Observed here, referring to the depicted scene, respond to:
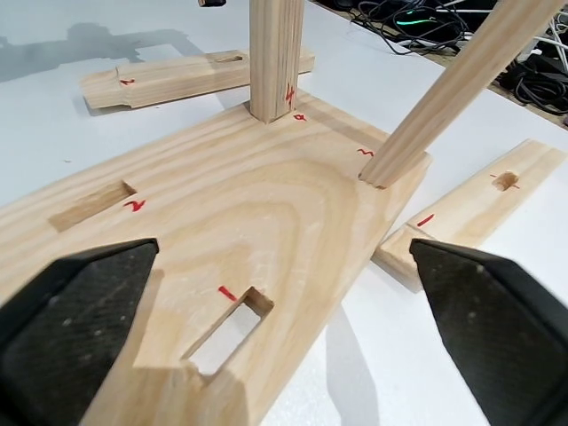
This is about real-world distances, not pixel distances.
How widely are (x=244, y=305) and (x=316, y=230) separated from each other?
0.05 meters

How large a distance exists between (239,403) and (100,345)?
4.6 centimetres

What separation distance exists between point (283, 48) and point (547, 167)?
0.765 feet

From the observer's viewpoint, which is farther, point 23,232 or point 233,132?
point 233,132

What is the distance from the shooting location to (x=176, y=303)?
0.337 ft

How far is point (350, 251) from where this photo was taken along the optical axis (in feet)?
0.43

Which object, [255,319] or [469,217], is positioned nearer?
[255,319]

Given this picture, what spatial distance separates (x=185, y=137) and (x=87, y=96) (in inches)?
3.95

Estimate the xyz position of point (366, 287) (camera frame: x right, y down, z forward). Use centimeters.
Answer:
(4.5, 3.3, 14.7)

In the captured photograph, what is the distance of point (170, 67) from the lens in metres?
0.23

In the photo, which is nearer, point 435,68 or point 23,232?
point 23,232

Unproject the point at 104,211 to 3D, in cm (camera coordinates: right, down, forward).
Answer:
(-8.3, -0.8, 12.4)

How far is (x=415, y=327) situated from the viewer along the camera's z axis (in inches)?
5.38

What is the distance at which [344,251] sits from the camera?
0.13 meters

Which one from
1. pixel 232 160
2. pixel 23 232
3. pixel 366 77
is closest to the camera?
pixel 23 232

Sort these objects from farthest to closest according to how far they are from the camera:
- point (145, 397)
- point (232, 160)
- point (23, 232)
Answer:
point (232, 160) > point (23, 232) > point (145, 397)

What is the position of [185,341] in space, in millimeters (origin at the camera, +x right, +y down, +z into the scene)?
(-34, 40, 95)

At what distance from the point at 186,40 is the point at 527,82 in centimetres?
49.6

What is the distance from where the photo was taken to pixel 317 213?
0.14 metres

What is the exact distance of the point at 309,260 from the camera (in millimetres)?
124

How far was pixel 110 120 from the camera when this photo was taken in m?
0.21

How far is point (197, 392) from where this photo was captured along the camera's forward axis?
0.281 ft

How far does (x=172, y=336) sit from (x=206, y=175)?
0.285 ft
